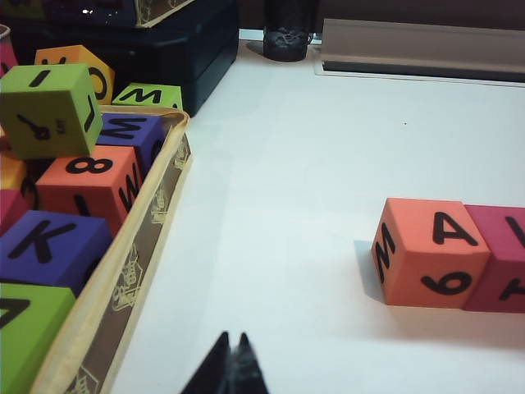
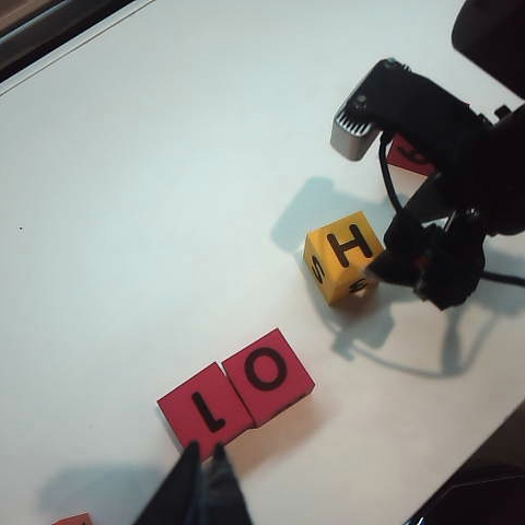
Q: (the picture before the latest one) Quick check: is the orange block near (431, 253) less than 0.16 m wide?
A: yes
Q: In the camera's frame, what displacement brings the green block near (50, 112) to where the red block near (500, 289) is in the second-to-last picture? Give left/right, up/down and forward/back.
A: 0.293 m to the right, 0.115 m down, 0.019 m back
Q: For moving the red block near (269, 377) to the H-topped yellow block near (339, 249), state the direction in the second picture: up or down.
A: up
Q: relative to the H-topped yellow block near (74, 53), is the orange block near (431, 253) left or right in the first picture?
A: right
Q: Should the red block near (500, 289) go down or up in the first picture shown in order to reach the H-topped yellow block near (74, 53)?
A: up
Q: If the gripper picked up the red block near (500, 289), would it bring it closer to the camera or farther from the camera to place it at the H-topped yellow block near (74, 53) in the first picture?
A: farther
